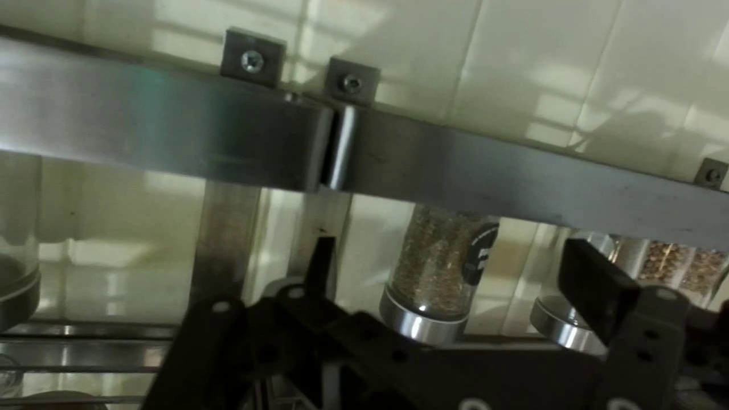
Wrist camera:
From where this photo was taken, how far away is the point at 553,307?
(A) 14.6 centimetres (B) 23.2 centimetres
B
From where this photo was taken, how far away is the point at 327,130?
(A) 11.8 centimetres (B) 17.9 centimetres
A
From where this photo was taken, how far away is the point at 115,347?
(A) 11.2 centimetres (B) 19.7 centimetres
B
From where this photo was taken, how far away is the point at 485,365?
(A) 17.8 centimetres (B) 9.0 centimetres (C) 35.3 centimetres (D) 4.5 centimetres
B
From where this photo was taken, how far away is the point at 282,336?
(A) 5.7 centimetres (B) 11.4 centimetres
B
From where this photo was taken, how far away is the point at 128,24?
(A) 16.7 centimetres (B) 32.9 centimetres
A
